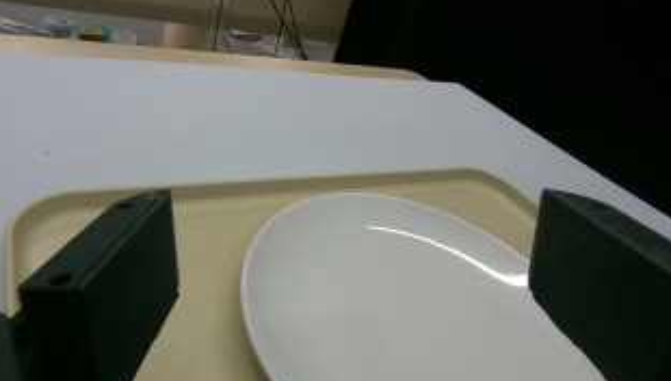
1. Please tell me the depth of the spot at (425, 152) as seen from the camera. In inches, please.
18.3 inches
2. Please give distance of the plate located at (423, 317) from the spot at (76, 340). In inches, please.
9.4 inches
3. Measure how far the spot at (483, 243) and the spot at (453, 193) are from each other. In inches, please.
3.4 inches
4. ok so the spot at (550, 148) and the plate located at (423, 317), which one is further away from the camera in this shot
the spot at (550, 148)
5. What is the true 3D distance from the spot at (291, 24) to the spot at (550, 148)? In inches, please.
50.9 inches
